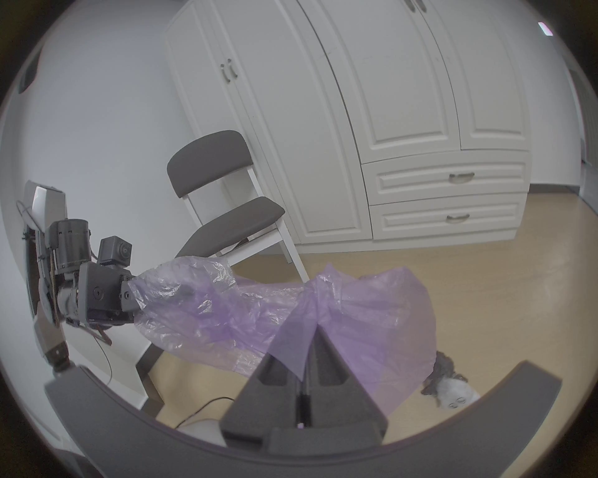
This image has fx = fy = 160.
[INFO] less depth (the spot at <293, 108> vs the spot at <236, 168>): The spot at <293, 108>.
[INFO] the spot at <436, 254> to the spot at <446, 248> dist: 0.073m.
[INFO] range to the spot at <364, 221>: 0.715m.
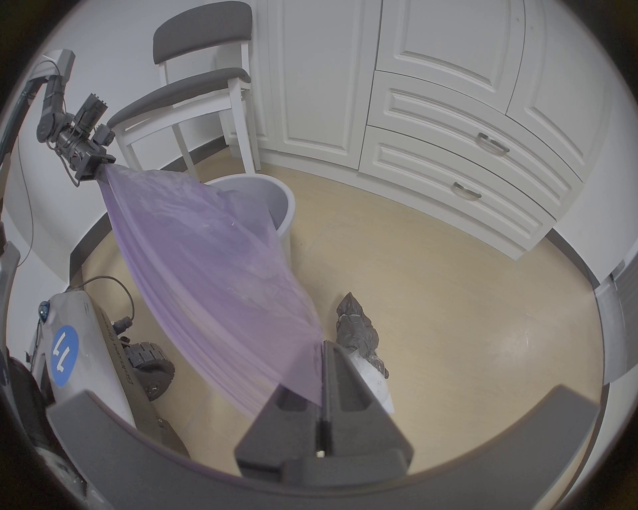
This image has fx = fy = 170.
[INFO] less depth (the spot at <355, 219> vs the spot at <367, 351>): The spot at <367, 351>.
[INFO] the spot at <373, 201> to the spot at <424, 237> dist: 0.239m.
[INFO] range to the spot at <354, 200>: 0.649m.
